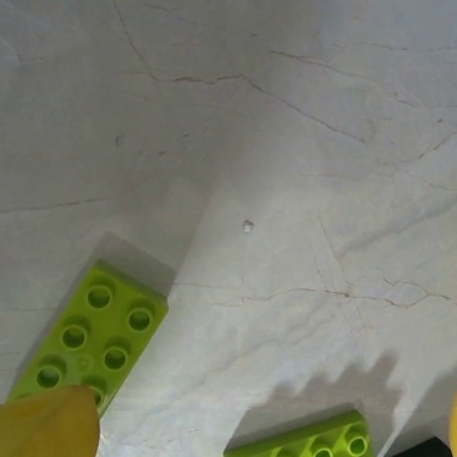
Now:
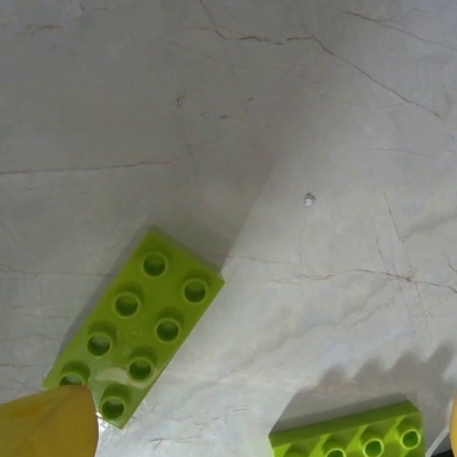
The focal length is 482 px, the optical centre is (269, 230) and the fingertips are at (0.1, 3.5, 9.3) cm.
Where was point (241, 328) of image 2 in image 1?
[190, 351]
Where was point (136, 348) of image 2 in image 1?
[85, 378]
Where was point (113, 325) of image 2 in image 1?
[61, 357]
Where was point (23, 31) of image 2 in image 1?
out of view
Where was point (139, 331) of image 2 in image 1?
[88, 361]
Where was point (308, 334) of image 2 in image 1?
[255, 353]
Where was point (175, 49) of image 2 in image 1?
[111, 93]
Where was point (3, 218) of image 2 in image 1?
out of view
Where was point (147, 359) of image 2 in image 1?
[96, 388]
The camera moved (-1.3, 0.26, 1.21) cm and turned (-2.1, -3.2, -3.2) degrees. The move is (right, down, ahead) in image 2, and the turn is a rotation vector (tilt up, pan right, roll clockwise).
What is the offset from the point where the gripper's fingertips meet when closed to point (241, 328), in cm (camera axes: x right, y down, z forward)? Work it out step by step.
Same point in image 1: (190, 351)
Lens distortion: small
With the camera's turn undone = (190, 351) rotated by (2.1, 3.2, 3.2) degrees = (212, 328)
Shift in x = 212 - 241 = -29 px
Pixels from centre = 212 - 269 = -57 px
Depth = (focal length · move right - pixels from centre · move ahead) / shift = (482 · (-1.3) - (-57) · 1.21) / (-29) = (-626.6 - (-68.97)) / (-29) = -557.63 / (-29) = 19.2 cm
Right of the camera = (x - centre x) · depth / focal length = (241 - 269) · 19.2 / 482 = -1.1 cm
Down from the camera = (y - centre y) · depth / focal length = (328 - 230) · 19.2 / 482 = 3.9 cm
From the fingertips = (right, down, depth) - fingertips = (-1.1, 3.9, 19.2) - (0.1, 3.5, 9.3) = (-1.2, 0.4, 9.9) cm
Would the fingertips close on that exact spot? no
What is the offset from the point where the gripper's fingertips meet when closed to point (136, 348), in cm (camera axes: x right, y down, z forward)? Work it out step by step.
Same point in image 1: (85, 378)
Lens distortion: small
With the camera's turn undone = (85, 378) rotated by (2.1, 3.2, 3.2) degrees = (110, 347)
Shift in x = 110 - 136 = -26 px
Pixels from centre = 110 - 269 = -159 px
Depth = (focal length · move right - pixels from centre · move ahead) / shift = (482 · (-1.3) - (-159) · 1.21) / (-26) = (-626.6 - (-192.39)) / (-26) = -434.21 / (-26) = 16.7 cm
Right of the camera = (x - centre x) · depth / focal length = (136 - 269) · 16.7 / 482 = -4.6 cm
Down from the camera = (y - centre y) · depth / focal length = (348 - 230) · 16.7 / 482 = 4.1 cm
From the fingertips = (right, down, depth) - fingertips = (-4.6, 4.1, 16.7) - (0.1, 3.5, 9.3) = (-4.7, 0.6, 7.4) cm
Would the fingertips close on that exact spot? no
